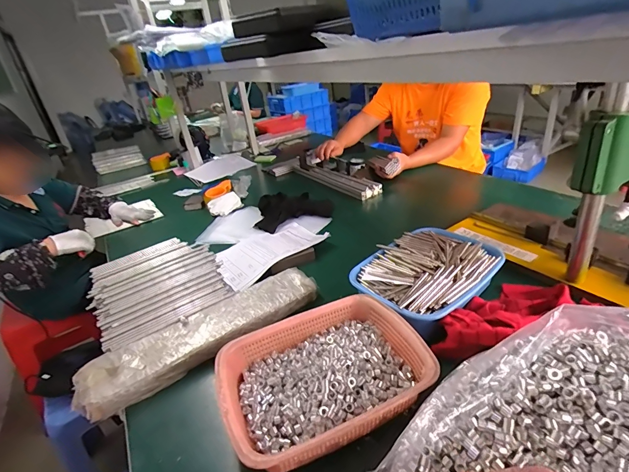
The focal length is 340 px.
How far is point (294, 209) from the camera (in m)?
1.107
